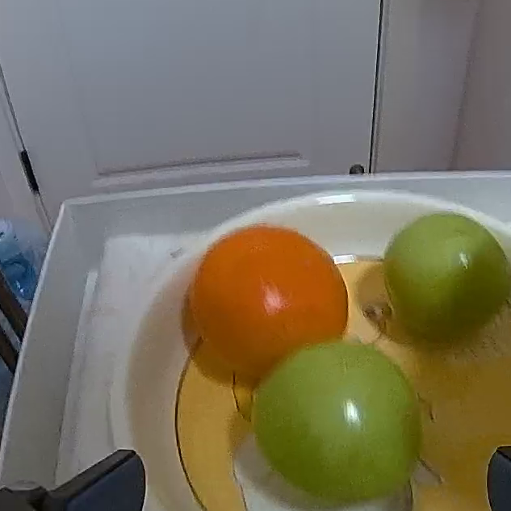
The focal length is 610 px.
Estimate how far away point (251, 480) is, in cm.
21.3
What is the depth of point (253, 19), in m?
1.033
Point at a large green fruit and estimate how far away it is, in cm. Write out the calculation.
Location: (334, 416)
Endpoints: (256, 436), (419, 408)
Size in pixels = √((419 - 256)² + (436 - 408)²) = 165 px
True size ≈ 5.2 cm
Depth = focal length × true size / size in pixels = 610 × 5.2 / 165 = 19.2 cm
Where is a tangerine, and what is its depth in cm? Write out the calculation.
Location: (267, 291)
Endpoints: (197, 330), (332, 260)
Size in pixels = √((332 - 197)² + (330 - 260)²) = 152 px
True size ≈ 5.8 cm
Depth = focal length × true size / size in pixels = 610 × 5.8 / 152 = 23.3 cm
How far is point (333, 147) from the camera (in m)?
1.283
